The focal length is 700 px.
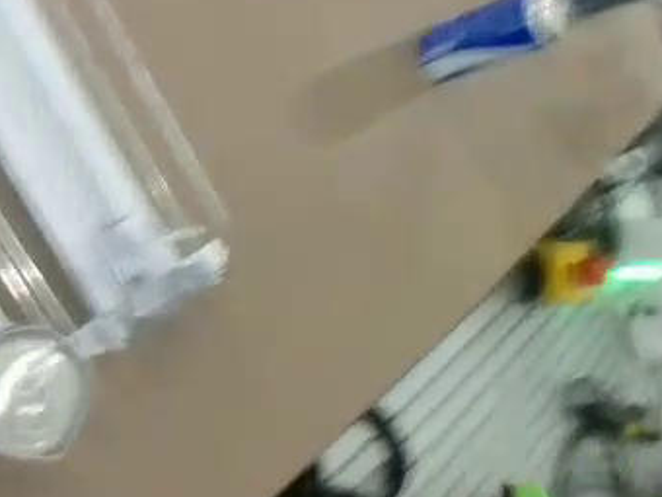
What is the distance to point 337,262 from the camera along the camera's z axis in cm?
52.6

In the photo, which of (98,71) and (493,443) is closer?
(98,71)

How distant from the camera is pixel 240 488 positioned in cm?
44.8

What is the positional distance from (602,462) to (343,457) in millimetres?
487

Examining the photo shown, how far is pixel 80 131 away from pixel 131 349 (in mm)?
139

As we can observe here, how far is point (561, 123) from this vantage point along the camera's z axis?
748mm

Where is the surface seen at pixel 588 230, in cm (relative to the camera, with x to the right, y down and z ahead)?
(37.7, -3.1, 98.5)

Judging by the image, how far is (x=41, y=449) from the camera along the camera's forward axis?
24.5 centimetres

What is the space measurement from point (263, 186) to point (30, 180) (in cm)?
16.8

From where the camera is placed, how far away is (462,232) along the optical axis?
61.6 cm

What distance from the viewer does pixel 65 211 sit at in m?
0.397

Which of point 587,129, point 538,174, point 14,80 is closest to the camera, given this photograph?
point 14,80

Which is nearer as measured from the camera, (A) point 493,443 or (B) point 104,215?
(B) point 104,215

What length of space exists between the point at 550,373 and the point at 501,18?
519mm

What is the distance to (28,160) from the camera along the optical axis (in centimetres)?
38.7

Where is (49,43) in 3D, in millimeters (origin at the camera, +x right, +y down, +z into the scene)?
(-173, -131, 405)

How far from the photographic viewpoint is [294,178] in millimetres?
513
